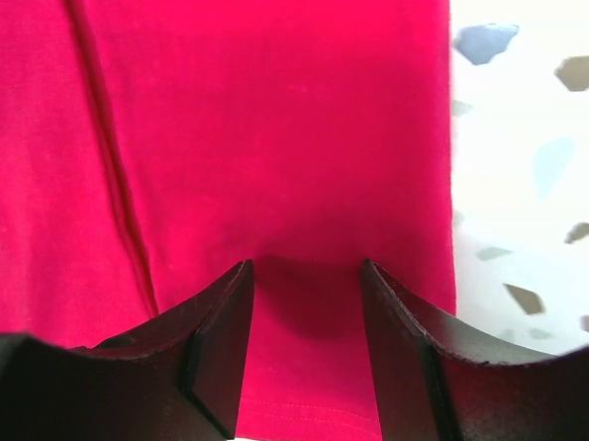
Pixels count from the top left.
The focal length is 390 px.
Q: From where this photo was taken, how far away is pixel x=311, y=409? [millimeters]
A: 179
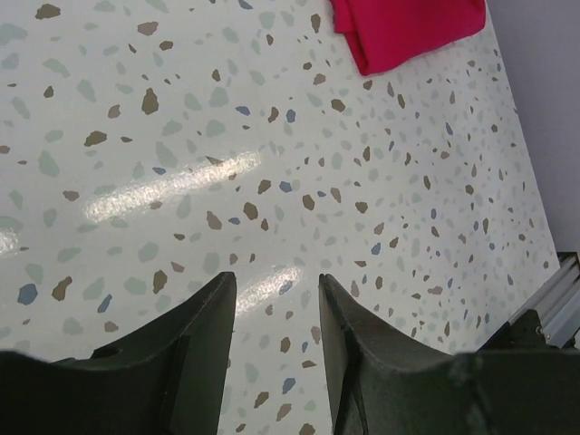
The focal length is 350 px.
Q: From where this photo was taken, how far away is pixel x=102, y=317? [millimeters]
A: 290
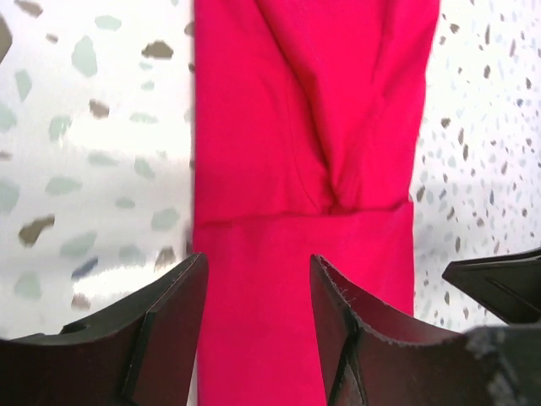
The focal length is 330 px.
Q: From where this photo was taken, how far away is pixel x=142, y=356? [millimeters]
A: 74
